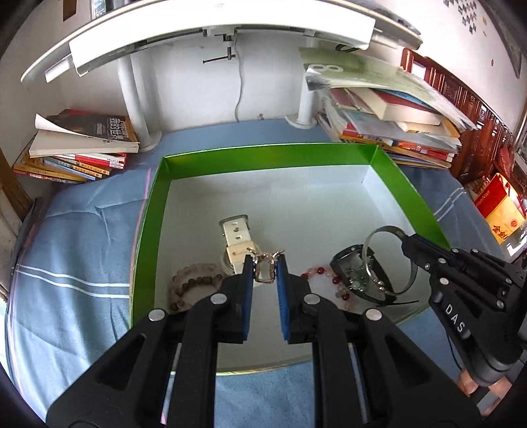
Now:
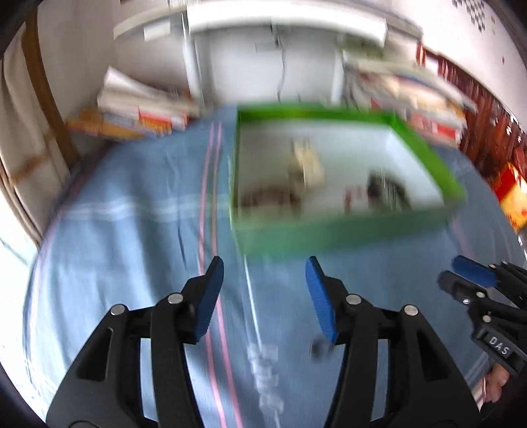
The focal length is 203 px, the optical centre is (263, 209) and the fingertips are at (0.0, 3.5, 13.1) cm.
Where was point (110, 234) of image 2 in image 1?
[57, 307]
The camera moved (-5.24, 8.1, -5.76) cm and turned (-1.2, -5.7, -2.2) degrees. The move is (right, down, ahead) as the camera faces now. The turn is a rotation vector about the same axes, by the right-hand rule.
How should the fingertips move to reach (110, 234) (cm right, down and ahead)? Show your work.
In image 1: (57, 307)
Lens distortion: too large to triangulate
Estimated depth ~ 22.0 cm
Right of the camera ~ -21.0 cm
Down from the camera ~ 3.6 cm
Offset = (right, down, depth) - fingertips = (-21.0, 3.6, 22.0) - (0.0, 3.5, 13.1) = (-21.0, 0.1, 8.9) cm
Is that point where the fingertips would close? no
